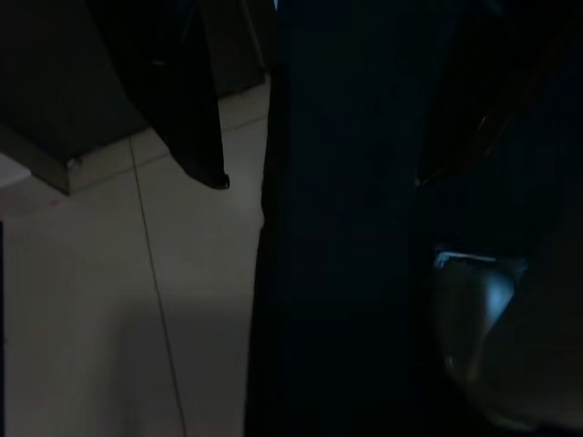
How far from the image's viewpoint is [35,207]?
0.92 m

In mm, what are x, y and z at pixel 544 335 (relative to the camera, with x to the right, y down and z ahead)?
(129, 62, 187)

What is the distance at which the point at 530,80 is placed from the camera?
0.07 meters

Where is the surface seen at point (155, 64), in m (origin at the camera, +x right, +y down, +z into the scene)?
(-0.025, -0.027, 0.066)

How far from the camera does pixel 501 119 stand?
7.8 centimetres

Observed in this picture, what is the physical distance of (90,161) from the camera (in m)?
0.94

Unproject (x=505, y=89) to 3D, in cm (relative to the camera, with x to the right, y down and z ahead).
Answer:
(4.2, -2.4, 7.2)

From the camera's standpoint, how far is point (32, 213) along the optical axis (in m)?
0.92

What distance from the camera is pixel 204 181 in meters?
0.11

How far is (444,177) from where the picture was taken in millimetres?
96

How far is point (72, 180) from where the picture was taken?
933mm

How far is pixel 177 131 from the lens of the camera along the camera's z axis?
0.08 meters
